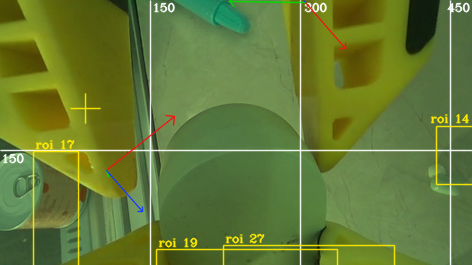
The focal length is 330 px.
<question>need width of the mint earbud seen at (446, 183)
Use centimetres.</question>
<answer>1.7</answer>
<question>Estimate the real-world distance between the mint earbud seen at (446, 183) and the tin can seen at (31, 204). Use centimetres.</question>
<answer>36.7</answer>
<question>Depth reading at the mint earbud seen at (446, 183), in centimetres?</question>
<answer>25.8</answer>
